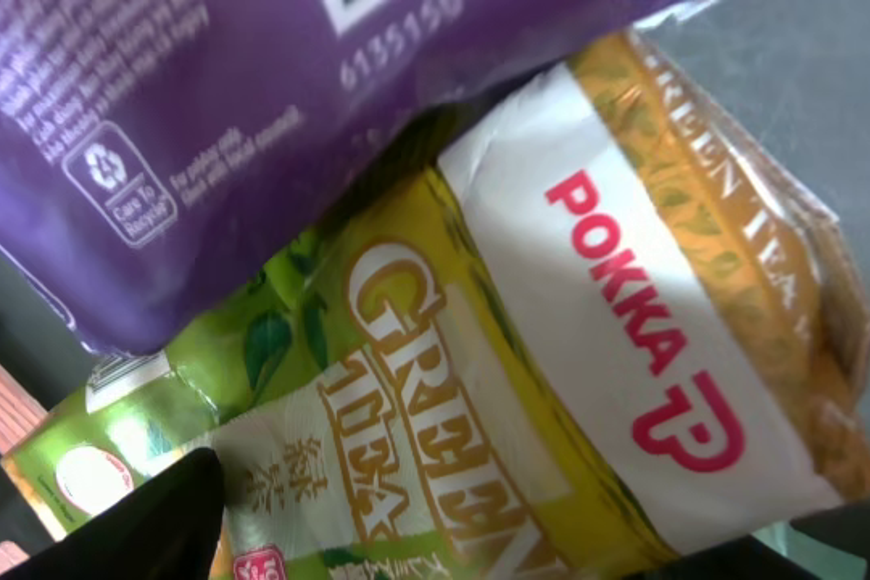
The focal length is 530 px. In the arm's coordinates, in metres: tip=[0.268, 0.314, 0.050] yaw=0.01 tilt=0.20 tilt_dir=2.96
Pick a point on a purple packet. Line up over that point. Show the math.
Purple packet: pixel (137, 131)
Going straight down, the gripper lands at: (398, 476)
Offset right in the image: about -0.023 m
Offset up in the image: about 0.063 m
Image right, in the arm's axes = (cos(yaw), sin(yaw)) = (cos(0.01), sin(0.01)) = (1.000, 0.010)
Image up, in the arm's axes = (-sin(yaw), cos(yaw)) = (-0.010, 1.000)
Move = offset right * image right + offset up * image up = -0.023 * (1.000, 0.010) + 0.063 * (-0.010, 1.000) = (-0.024, 0.063) m
New position = tip + move = (0.268, 0.314) + (-0.024, 0.063) = (0.244, 0.377) m
Length of the move = sqrt((-0.024)^2 + 0.063^2) = 0.067 m
Lined up already (within 0.02 m)? 0.067 >= 0.02, so no
